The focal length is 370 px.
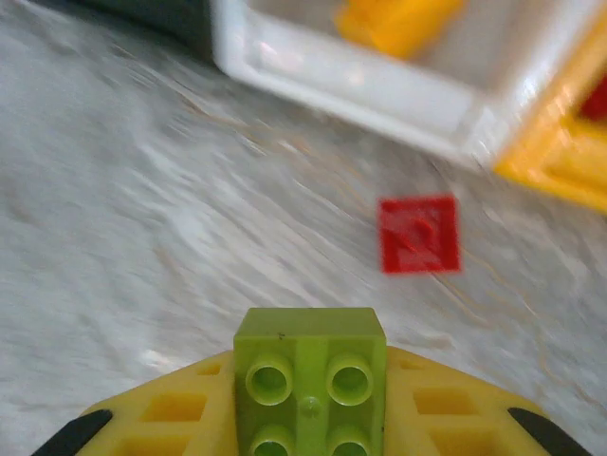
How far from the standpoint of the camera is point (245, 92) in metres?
0.19

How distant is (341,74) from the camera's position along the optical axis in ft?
0.47

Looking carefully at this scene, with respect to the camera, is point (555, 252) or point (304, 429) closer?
point (304, 429)

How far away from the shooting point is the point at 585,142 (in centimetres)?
12.4

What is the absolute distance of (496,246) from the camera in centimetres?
16.9

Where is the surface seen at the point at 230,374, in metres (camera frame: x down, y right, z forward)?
(0.031, -0.015, 0.077)

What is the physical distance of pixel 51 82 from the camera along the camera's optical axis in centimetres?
21.1

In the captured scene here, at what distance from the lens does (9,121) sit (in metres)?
0.21

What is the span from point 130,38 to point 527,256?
23.5 cm

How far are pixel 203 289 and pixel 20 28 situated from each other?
7.49 inches

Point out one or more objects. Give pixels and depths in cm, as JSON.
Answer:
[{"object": "green lego", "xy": [310, 371], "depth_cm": 7.6}]

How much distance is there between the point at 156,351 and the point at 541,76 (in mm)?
203

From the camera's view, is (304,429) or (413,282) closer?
(304,429)

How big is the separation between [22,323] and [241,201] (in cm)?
14.3

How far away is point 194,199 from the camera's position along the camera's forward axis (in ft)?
0.64

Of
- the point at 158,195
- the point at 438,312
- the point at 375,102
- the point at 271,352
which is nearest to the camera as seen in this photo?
the point at 271,352

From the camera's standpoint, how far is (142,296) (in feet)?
0.64

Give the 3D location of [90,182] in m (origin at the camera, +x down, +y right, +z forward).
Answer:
(-0.025, -0.119, 0.204)
